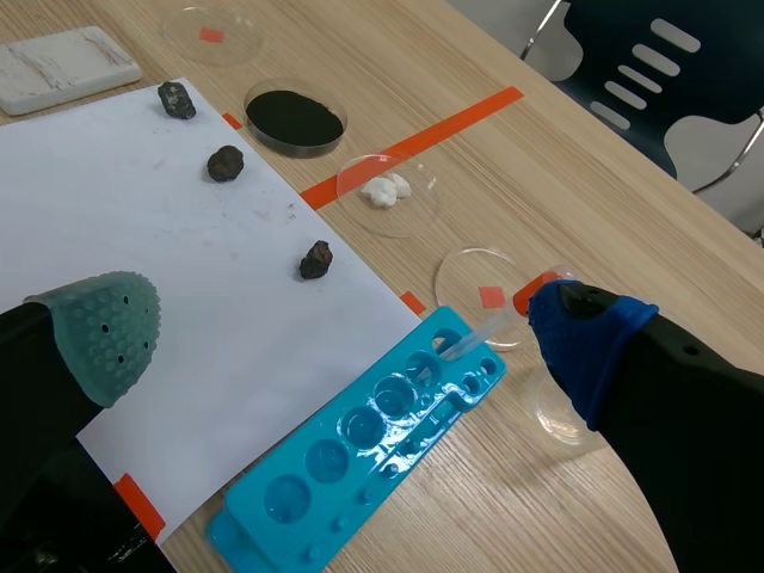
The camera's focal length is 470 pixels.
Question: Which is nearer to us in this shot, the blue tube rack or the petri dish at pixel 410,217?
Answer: That's the blue tube rack.

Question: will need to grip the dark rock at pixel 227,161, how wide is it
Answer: 2.5 cm, roughly.

